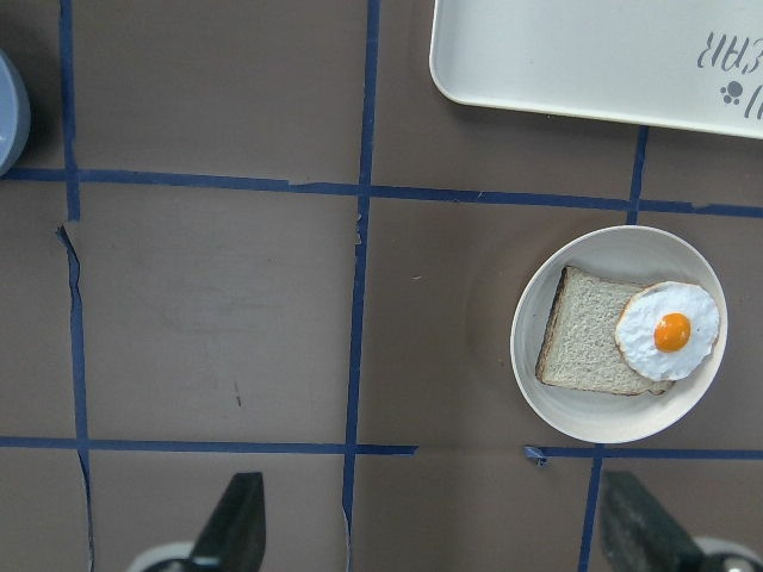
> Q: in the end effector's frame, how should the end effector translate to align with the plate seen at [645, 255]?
Move 8.5 inches to the right and 1.9 inches up.
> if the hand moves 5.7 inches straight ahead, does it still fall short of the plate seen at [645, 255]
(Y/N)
Y.
